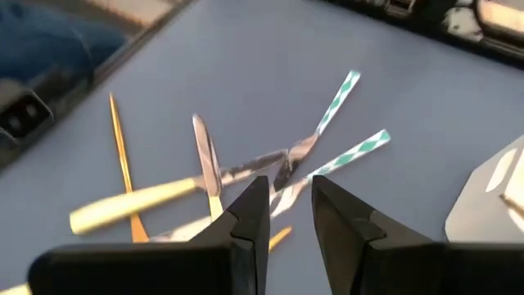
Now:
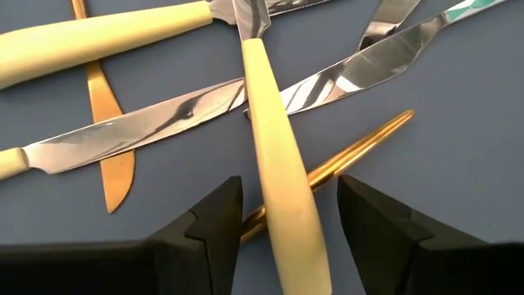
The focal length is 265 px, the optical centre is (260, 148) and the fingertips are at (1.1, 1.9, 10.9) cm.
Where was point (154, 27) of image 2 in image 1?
[166, 195]
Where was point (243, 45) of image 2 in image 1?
[210, 200]
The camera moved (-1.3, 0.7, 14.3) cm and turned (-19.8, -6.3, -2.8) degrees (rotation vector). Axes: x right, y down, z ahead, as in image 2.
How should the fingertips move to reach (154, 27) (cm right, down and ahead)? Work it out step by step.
Match in image 1: (166, 195)
Lens distortion: small
With the camera's turn undone = (166, 195) rotated by (19.8, 6.3, 2.8) degrees = (198, 99)
Disparity in y = 99 - 27 = 72 px
Pixels from centre = 99 - 148 = -49 px
Depth = (focal length · move down - pixels from centre · move ahead) / disparity = (265 · 0.7 - (-49) · 14.3) / 72 = (185.5 - (-700.7)) / 72 = 886.2 / 72 = 12.3 cm
Right of the camera = (x - centre x) · depth / focal length = (154 - 260) · 12.3 / 265 = -4.9 cm
Down from the camera = (y - centre y) · depth / focal length = (27 - 148) · 12.3 / 265 = -5.6 cm
Offset = (right, down, depth) - fingertips = (-4.9, -5.6, 12.3) - (1.1, 1.9, 10.9) = (-6.0, -7.5, 1.4) cm
Between the fingers? no
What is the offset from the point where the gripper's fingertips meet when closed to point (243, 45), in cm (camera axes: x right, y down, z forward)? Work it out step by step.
Match in image 1: (210, 200)
Lens distortion: small
With the camera's turn undone = (210, 200) rotated by (19.8, 6.3, 2.8) degrees = (240, 106)
Disparity in y = 106 - 45 = 61 px
Pixels from centre = 106 - 148 = -42 px
Depth = (focal length · move down - pixels from centre · move ahead) / disparity = (265 · 0.7 - (-42) · 14.3) / 61 = (185.5 - (-600.6)) / 61 = 786.1 / 61 = 12.9 cm
Right of the camera = (x - centre x) · depth / focal length = (243 - 260) · 12.9 / 265 = -0.8 cm
Down from the camera = (y - centre y) · depth / focal length = (45 - 148) · 12.9 / 265 = -5.0 cm
Offset = (right, down, depth) - fingertips = (-0.8, -5.0, 12.9) - (1.1, 1.9, 10.9) = (-1.9, -6.9, 2.0) cm
Between the fingers? no
